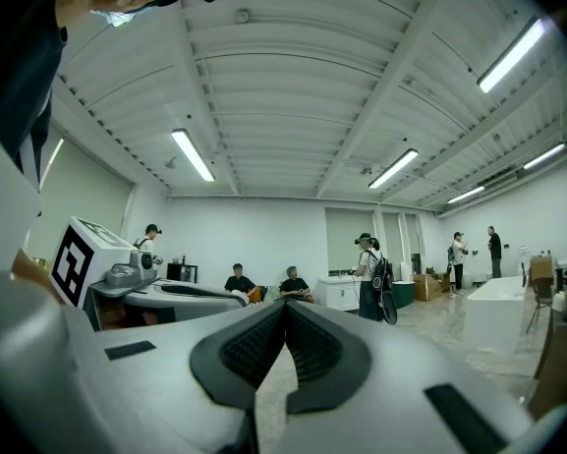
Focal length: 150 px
I want to know how far point (300,182) is from the camera. Answer in feet.
Answer:
It's about 10.3 ft away.
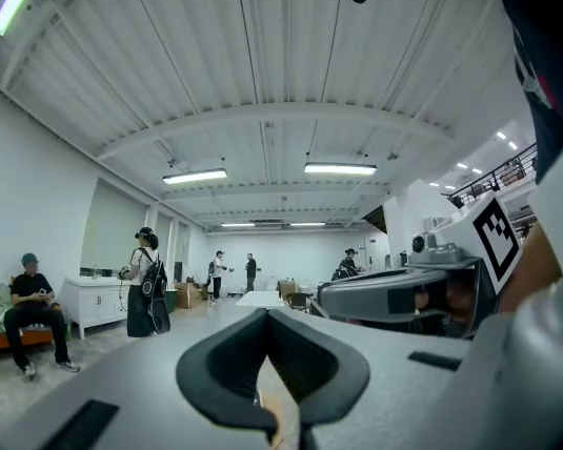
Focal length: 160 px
I want to know how far point (220,236) is from the camera. Answer in feet.
Answer:
It's about 16.5 ft away.
